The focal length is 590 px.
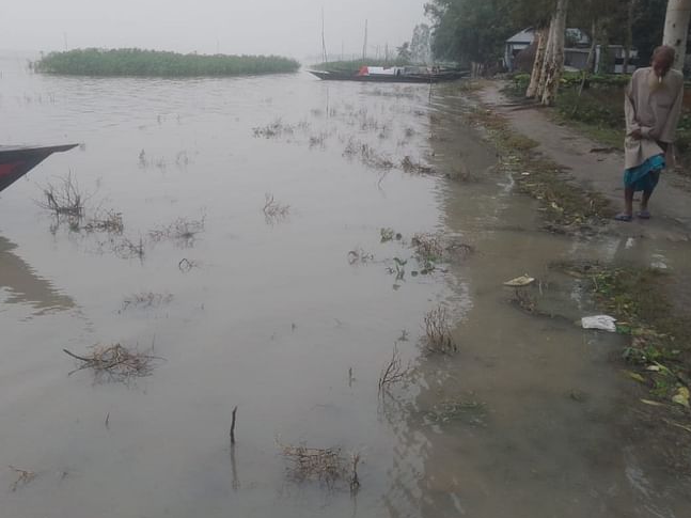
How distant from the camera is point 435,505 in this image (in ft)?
9.08

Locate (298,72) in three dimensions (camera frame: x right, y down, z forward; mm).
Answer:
(-5341, -21223, 66871)

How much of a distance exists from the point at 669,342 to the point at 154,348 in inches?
139

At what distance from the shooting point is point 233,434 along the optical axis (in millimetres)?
3178

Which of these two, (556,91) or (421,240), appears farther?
(556,91)

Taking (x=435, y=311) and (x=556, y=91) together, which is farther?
(x=556, y=91)

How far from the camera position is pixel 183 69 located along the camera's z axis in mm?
45990

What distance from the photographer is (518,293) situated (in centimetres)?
496

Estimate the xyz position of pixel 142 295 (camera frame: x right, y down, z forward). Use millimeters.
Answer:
(-1761, 314, 5110)

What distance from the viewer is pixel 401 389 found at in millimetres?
3716

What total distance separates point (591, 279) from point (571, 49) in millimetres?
37120

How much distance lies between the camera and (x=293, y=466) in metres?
3.01

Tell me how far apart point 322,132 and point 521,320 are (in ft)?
39.7

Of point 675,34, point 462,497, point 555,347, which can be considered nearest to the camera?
point 462,497

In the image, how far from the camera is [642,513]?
2.71 m

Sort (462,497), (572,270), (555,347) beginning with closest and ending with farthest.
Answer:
(462,497) < (555,347) < (572,270)

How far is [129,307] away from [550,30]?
714 inches

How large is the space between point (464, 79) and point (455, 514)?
143 ft

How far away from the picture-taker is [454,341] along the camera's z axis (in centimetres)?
429

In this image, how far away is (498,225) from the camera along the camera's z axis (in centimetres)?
728

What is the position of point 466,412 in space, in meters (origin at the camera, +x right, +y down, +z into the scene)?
(0.69, 0.87, 3.44)

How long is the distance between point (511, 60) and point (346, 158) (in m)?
35.9

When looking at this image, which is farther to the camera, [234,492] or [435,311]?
[435,311]
